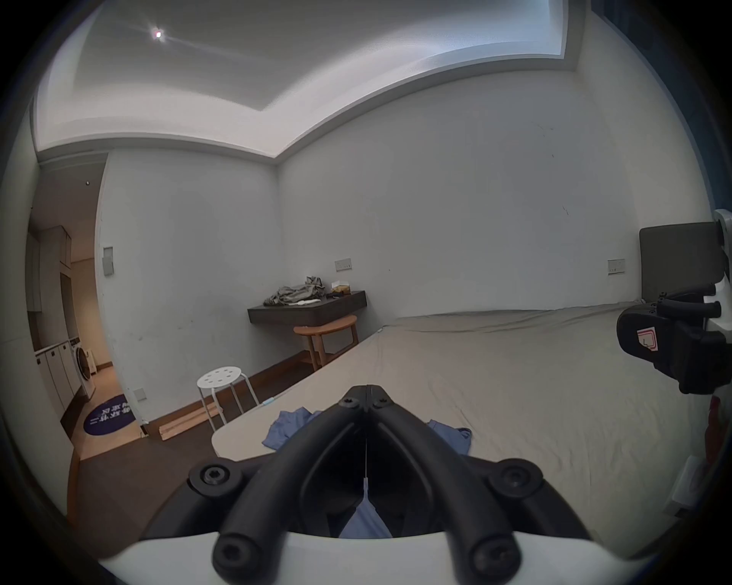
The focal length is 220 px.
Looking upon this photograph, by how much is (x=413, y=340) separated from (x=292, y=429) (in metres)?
0.818

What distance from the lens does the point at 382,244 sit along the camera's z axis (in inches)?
66.63

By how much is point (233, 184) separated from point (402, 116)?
1.708 m

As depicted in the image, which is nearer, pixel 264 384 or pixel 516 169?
pixel 516 169

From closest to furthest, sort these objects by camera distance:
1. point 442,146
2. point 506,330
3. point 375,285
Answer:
point 506,330 < point 442,146 < point 375,285

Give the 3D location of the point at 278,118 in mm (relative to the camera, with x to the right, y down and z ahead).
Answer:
(-921, -1829, 1653)

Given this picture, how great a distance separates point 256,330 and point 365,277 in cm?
118.3

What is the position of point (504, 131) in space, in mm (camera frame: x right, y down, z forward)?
(966, -1135, 1028)

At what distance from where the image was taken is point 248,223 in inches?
74.56

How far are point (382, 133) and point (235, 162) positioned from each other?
1528 millimetres

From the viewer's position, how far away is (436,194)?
55.11 inches

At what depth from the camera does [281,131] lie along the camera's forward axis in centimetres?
187.9

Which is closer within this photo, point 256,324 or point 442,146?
point 442,146

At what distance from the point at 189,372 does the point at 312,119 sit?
8.686 ft

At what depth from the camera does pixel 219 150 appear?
1500 mm

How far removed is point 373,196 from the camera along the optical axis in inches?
64.98

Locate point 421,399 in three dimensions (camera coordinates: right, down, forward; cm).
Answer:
(17.7, 34.4, 63.2)

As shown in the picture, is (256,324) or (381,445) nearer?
(381,445)

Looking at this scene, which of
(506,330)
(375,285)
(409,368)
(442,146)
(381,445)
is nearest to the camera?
(381,445)

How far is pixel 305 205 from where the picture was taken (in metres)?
2.031

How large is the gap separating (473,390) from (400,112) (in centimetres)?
196.7

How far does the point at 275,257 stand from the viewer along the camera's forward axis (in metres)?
2.171

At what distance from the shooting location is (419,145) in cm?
137.0
